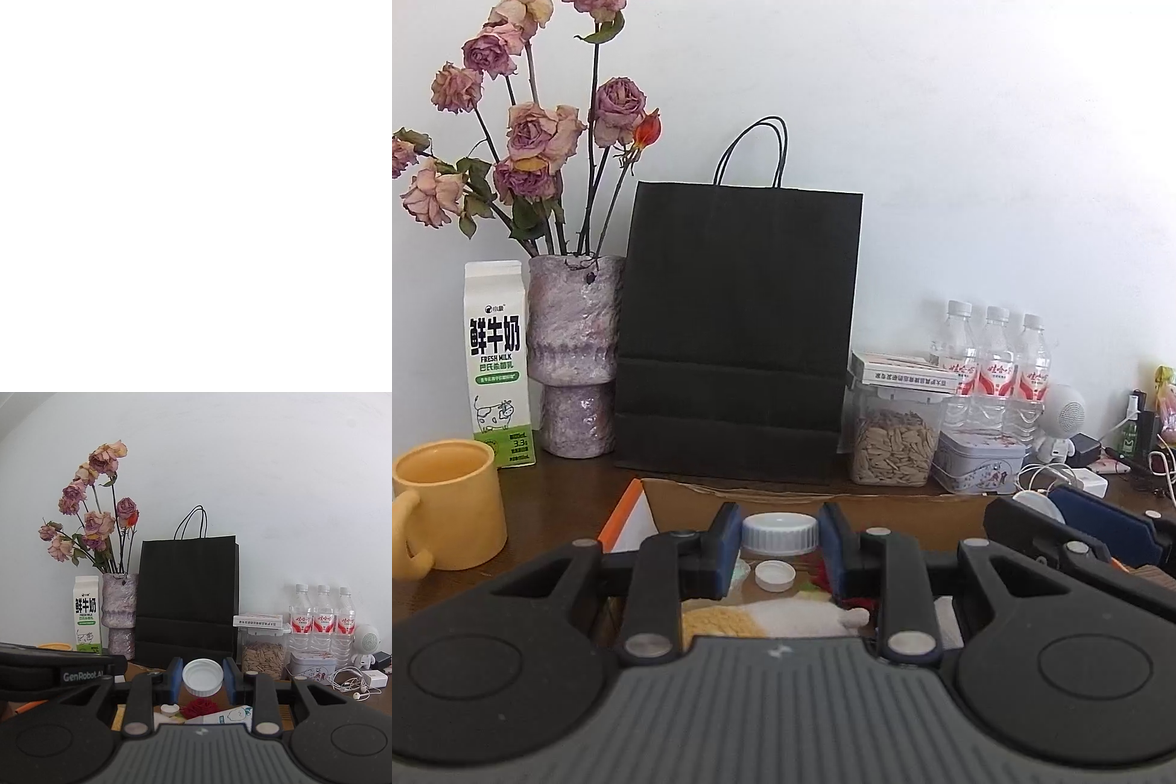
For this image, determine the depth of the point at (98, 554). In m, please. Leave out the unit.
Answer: 0.589
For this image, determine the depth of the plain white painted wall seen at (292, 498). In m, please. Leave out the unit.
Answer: 0.569
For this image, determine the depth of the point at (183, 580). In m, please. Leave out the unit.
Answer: 0.538
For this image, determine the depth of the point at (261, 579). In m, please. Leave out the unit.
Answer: 0.590
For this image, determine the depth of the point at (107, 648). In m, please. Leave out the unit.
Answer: 0.612
